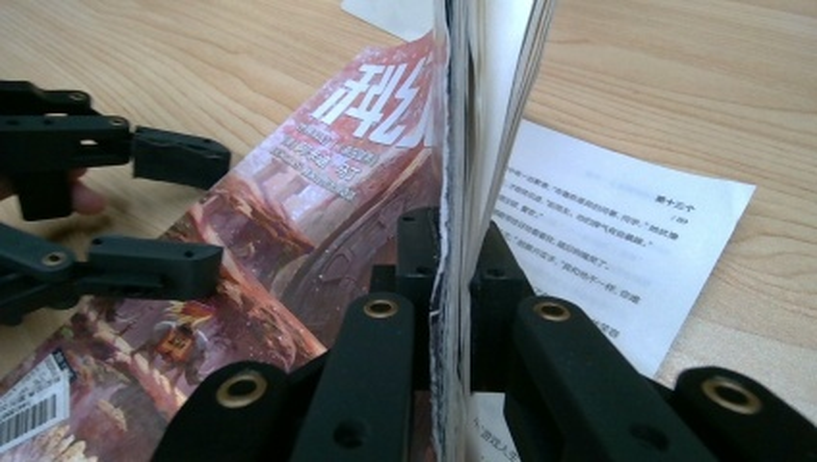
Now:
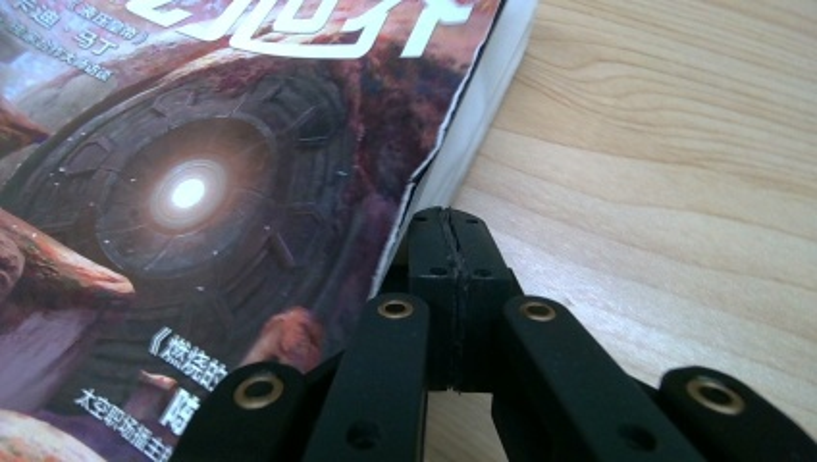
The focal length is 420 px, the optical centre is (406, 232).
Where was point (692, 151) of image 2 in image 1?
out of view
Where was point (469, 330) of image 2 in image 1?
moved
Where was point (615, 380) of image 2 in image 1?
on the gripper
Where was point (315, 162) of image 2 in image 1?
hidden
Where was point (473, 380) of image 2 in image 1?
on the gripper
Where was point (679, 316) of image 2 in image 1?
out of view
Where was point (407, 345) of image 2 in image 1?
on the gripper
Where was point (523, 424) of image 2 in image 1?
on the gripper
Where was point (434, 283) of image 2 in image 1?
on the gripper
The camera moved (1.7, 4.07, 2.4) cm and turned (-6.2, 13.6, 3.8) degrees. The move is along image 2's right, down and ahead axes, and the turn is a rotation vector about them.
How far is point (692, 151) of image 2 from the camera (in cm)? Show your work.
Same point in image 1: out of view, so can't triangulate
Depth ≈ 12.8 cm
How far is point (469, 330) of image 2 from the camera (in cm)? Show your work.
Same point in image 1: it moved, so can't triangulate
Depth ≈ 7.6 cm
